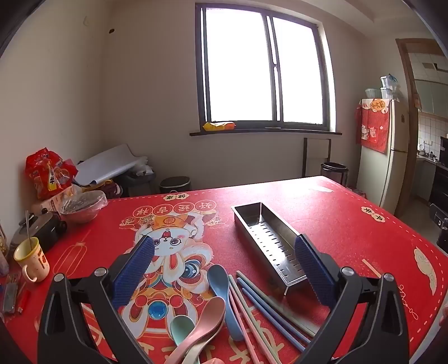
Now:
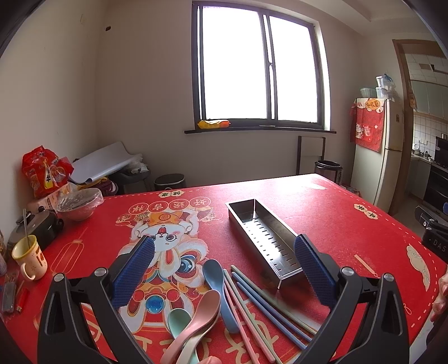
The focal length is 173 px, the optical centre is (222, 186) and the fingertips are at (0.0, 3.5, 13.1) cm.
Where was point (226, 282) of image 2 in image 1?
[231, 288]
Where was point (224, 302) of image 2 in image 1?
[229, 309]
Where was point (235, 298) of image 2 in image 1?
[240, 305]
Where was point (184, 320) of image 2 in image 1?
[188, 327]
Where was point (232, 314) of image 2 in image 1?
[237, 322]
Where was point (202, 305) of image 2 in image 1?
[206, 312]
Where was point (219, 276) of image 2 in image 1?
[224, 282]
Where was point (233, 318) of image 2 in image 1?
[238, 325]
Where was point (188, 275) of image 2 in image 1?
[192, 281]
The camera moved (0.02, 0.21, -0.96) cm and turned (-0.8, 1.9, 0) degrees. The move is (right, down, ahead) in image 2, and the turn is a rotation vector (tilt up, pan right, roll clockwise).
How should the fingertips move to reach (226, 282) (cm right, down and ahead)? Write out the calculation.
In image 1: (231, 288)
Lens distortion: too large to triangulate
Depth by eye ≈ 26.8 cm
Right of the camera ≈ 0.6 cm
Down from the camera ≈ 16.7 cm
From the fingertips = (right, down, depth) − fingertips = (0.6, 16.7, 26.8) − (0.0, 3.5, 13.1) = (0.6, 13.2, 13.7) cm
If I closed now, would that point be between the fingertips? no
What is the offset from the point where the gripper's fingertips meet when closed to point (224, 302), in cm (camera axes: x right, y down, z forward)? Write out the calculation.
In image 1: (229, 309)
Lens distortion: too large to triangulate
Depth by eye ≈ 21.5 cm
Right of the camera ≈ 0.3 cm
Down from the camera ≈ 17.2 cm
From the fingertips = (right, down, depth) − fingertips = (0.3, 17.2, 21.5) − (0.0, 3.5, 13.1) = (0.3, 13.7, 8.4) cm
If I closed now, would that point be between the fingertips? no
